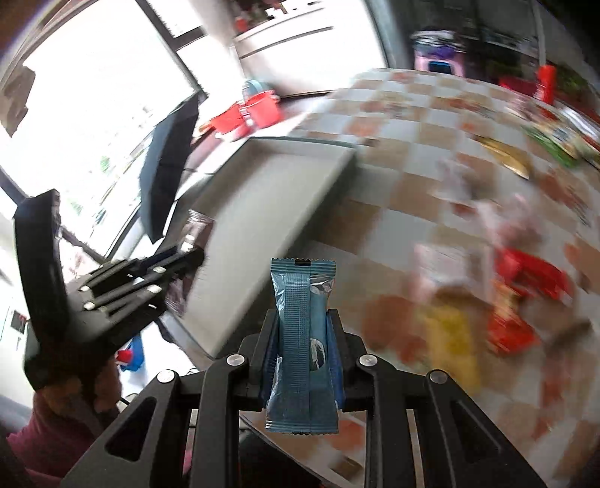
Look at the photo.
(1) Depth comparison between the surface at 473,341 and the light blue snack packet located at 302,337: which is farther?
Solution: It would be the surface at 473,341.
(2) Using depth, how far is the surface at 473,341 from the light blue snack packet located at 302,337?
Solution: About 0.144 m.
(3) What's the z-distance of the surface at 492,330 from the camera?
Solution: Approximately 0.136 m.
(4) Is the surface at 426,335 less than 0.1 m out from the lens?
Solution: no
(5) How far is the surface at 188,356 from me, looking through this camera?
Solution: 0.231 m, roughly.
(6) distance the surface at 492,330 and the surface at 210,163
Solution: Best guess: 2.058 m.
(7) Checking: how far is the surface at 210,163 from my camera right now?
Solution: 1.748 m from the camera.
